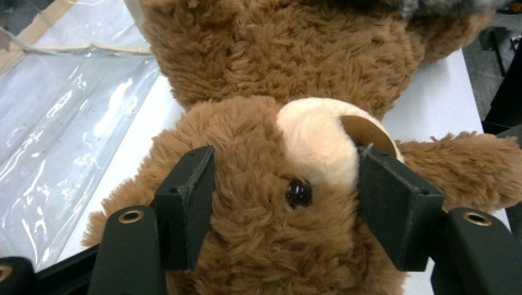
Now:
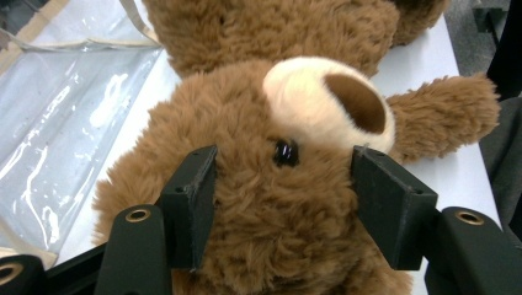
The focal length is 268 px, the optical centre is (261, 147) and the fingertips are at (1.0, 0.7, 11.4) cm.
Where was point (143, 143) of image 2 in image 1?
[147, 172]
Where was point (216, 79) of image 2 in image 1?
[226, 110]
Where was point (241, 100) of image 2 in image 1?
[252, 135]
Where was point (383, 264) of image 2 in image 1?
out of view
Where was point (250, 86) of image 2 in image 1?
[264, 121]
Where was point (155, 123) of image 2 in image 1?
[160, 153]
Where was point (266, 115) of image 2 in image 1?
[281, 152]
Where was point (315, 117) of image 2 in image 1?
[332, 157]
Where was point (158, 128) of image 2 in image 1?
[164, 159]
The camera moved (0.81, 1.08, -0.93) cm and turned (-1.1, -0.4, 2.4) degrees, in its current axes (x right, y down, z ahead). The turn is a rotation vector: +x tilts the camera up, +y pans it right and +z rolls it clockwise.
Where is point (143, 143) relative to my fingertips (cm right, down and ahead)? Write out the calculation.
Match in image 1: (147, 172)
Lens distortion: small
With the camera's turn undone = (147, 172) rotated by (1.1, 0.4, -2.4) degrees = (150, 171)
Shift in y = 171 - 143 = 28 px
Pixels from centre = 171 - 147 = 24 px
Depth = (focal length × move down - pixels from centre × move ahead) / shift = (268 × 1.08 - 24 × (-0.93)) / 28 = (289.44 - (-22.32)) / 28 = 311.76 / 28 = 11.1 cm
Right of the camera = (x - centre x) × depth / focal length = (143 - 261) × 11.1 / 268 = -4.9 cm
Down from the camera = (y - centre y) × depth / focal length = (143 - 147) × 11.1 / 268 = -0.2 cm
Offset = (right, down, depth) - fingertips = (-4.9, -0.2, 11.1) - (1.0, 0.7, 11.4) = (-5.9, -0.9, -0.3) cm
Would the fingertips close on that exact spot? no
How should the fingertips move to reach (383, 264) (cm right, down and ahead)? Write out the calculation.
Match in image 1: out of view, so can't triangulate
Depth by eye ≈ 10.3 cm
Right of the camera = (x - centre x) × depth / focal length = (383 - 261) × 10.3 / 268 = 4.7 cm
Down from the camera = (y - centre y) × depth / focal length = (264 - 147) × 10.3 / 268 = 4.5 cm
Offset = (right, down, depth) - fingertips = (4.7, 4.5, 10.3) - (1.0, 0.7, 11.4) = (3.7, 3.8, -1.1) cm
Would the fingertips close on that exact spot? no
